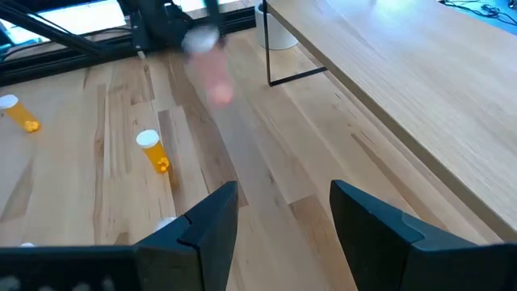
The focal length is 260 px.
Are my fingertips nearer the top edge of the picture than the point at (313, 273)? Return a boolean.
true
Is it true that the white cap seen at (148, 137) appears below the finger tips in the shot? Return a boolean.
false
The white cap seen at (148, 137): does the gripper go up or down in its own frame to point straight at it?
down
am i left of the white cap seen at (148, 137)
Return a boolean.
false
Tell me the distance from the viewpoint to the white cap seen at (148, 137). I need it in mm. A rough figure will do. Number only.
324
